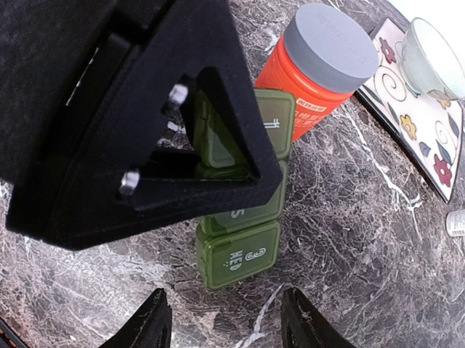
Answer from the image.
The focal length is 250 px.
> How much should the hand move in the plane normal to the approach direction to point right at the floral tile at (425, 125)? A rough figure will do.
Aligning the claw with the floral tile at (425, 125) in gripper coordinates takes 26 cm to the right and 4 cm up.
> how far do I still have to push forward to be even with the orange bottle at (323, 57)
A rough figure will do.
Along the tool axis, the orange bottle at (323, 57) sits beyond the tool tip by 5 cm.
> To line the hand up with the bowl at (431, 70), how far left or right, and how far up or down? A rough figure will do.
Depth aside, aligning with the bowl at (431, 70) needs a move of 22 cm to the right and 11 cm up.
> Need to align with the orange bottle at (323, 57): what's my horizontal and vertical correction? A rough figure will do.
Depth aside, aligning with the orange bottle at (323, 57) needs a move of 4 cm to the right and 9 cm up.
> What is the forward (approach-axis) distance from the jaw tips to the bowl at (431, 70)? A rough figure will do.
In the gripper's forward direction, the gap from the tips to the bowl at (431, 70) measures 16 cm.
